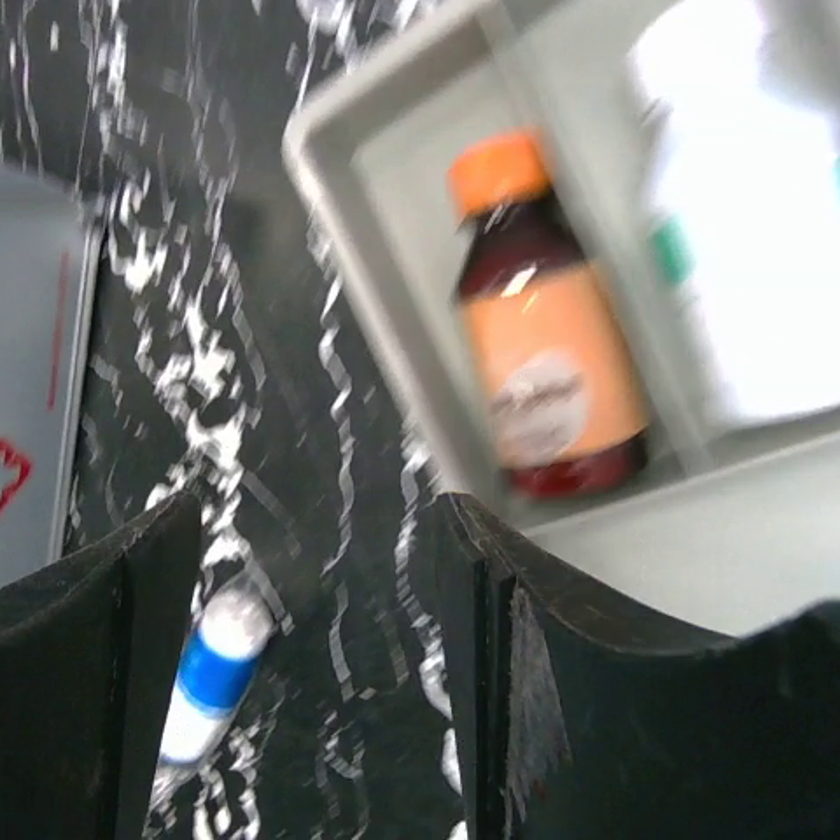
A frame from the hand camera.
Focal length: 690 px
Input: To push the brown bottle at column 559, row 384 away from the white bottle at column 765, row 217, which side of the brown bottle at column 559, row 384 does my hand go on, left or right, from the camera's view?
Output: right
Input: If the picture were gradually cropped from its right side, which of the white bottle at column 765, row 217 or the brown bottle at column 559, row 384 would survive longer?
Output: the brown bottle
